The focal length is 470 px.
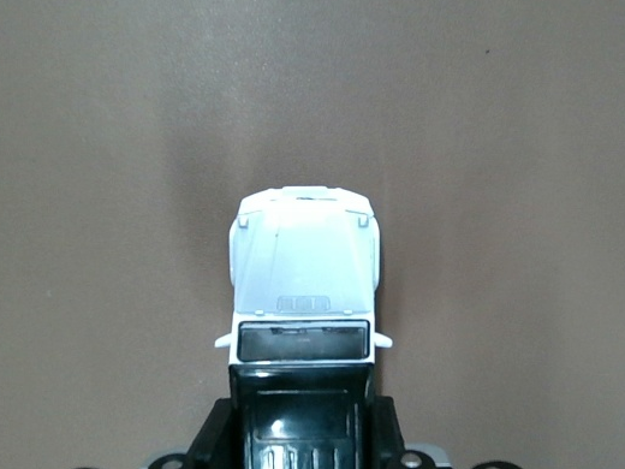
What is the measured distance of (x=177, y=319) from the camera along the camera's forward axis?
0.18 m

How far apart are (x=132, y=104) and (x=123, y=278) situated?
0.218 feet

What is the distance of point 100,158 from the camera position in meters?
0.18

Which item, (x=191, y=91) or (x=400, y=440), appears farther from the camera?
(x=191, y=91)

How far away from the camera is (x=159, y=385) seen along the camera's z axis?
7.41 inches

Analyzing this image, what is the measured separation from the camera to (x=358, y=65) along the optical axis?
0.574 feet

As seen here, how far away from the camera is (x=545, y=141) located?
0.18 metres

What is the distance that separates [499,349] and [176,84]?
0.16m

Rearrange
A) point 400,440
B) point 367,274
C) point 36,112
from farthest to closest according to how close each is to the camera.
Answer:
point 36,112, point 367,274, point 400,440

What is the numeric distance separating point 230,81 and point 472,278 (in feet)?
0.40

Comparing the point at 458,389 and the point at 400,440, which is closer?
the point at 400,440

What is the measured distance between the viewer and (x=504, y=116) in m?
0.18

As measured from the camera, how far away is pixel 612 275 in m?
0.18

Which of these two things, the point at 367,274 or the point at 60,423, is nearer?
the point at 367,274

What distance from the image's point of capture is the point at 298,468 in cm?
14.1

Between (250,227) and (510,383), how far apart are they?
0.12 meters

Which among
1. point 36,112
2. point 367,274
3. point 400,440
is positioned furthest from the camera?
point 36,112

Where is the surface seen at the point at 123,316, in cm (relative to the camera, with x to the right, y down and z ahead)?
(-7.4, 3.2, 18.6)

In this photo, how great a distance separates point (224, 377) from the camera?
18.8 centimetres

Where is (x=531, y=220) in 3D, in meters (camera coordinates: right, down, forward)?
(0.087, -0.005, 0.180)

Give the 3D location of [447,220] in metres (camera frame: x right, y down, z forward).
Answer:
(0.053, -0.005, 0.181)

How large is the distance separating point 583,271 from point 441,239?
60mm

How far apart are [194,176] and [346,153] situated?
5.9 centimetres
